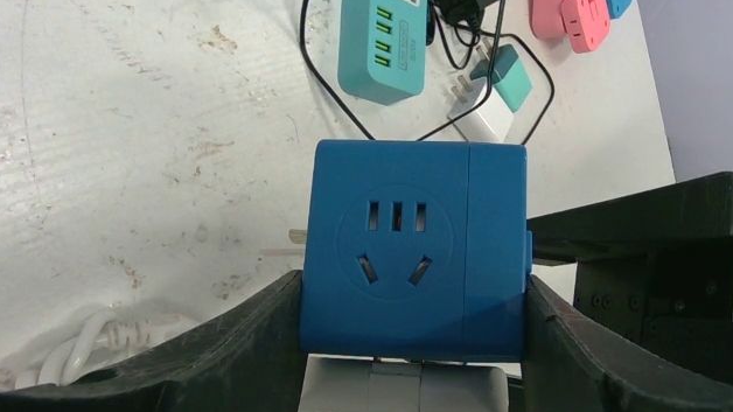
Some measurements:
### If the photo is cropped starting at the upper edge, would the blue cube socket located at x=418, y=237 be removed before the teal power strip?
no

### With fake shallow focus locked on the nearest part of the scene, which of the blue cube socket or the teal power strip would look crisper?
the blue cube socket

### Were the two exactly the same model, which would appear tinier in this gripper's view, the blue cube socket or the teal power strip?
the teal power strip

